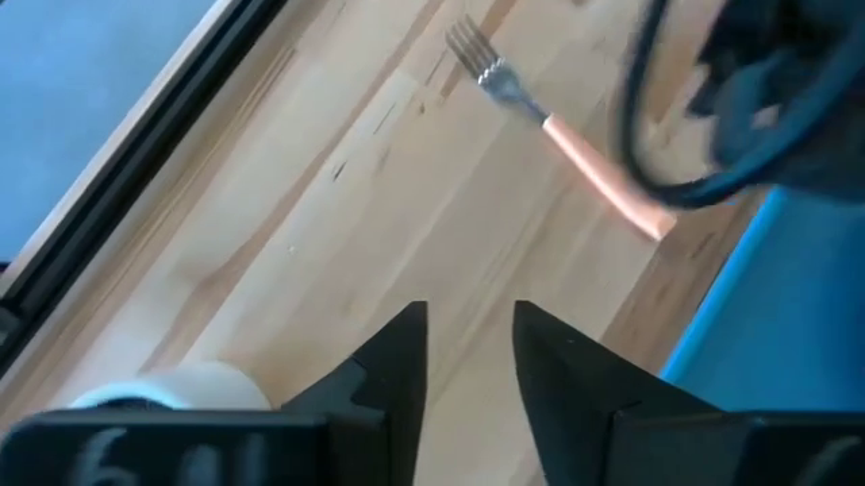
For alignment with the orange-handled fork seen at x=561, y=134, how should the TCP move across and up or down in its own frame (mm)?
78 mm right, then 25 mm up.
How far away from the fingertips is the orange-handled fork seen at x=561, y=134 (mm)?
234 mm.
